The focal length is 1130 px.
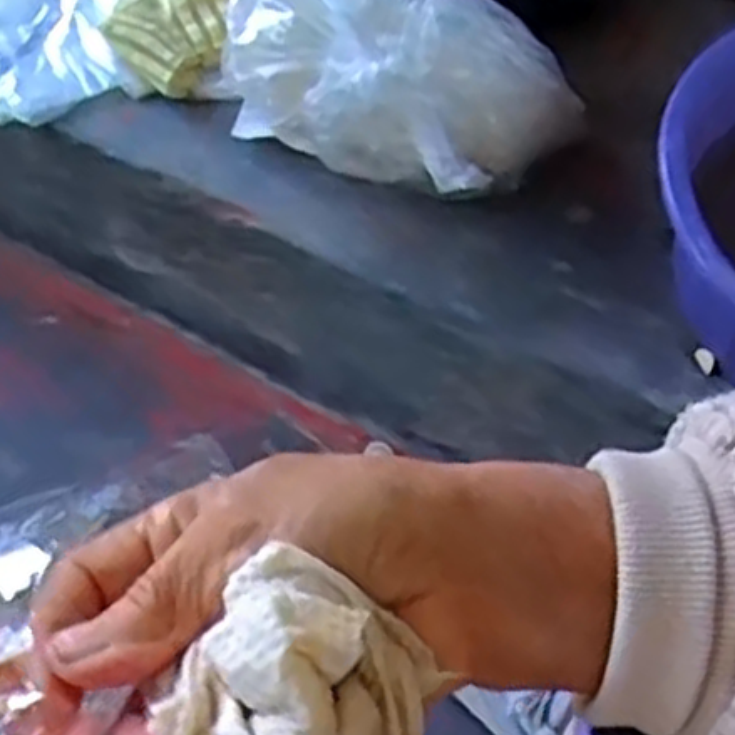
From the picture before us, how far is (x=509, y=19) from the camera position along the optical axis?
0.689m

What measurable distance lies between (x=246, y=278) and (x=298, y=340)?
0.201ft

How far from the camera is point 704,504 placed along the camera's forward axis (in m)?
0.279

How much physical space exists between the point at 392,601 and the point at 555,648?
0.044 meters

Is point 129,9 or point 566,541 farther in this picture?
point 129,9

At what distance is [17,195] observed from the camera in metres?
0.830

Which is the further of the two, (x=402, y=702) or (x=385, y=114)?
(x=385, y=114)

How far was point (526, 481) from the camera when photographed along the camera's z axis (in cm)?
28.2

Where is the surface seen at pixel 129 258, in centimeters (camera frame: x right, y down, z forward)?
(-17.4, -8.0, 82.3)

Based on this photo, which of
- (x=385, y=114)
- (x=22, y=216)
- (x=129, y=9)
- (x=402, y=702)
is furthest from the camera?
(x=22, y=216)

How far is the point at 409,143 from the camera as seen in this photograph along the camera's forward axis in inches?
26.96

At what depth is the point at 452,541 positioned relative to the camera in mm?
269

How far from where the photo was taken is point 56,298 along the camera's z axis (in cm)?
87.8

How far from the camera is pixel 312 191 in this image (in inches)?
28.50

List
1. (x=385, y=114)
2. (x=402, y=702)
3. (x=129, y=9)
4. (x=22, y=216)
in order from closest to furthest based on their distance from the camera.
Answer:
(x=402, y=702) < (x=385, y=114) < (x=129, y=9) < (x=22, y=216)

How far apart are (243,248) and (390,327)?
4.46 inches

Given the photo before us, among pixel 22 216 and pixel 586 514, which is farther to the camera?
pixel 22 216

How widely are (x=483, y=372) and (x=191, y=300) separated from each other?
0.791 ft

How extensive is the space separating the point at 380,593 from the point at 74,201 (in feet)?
1.952

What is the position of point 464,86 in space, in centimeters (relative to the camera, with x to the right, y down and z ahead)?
(5.7, -16.4, 65.8)

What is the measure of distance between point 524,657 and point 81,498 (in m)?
0.563

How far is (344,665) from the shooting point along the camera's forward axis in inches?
9.87

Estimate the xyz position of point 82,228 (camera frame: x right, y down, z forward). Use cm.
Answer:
(-20.8, -10.2, 81.9)
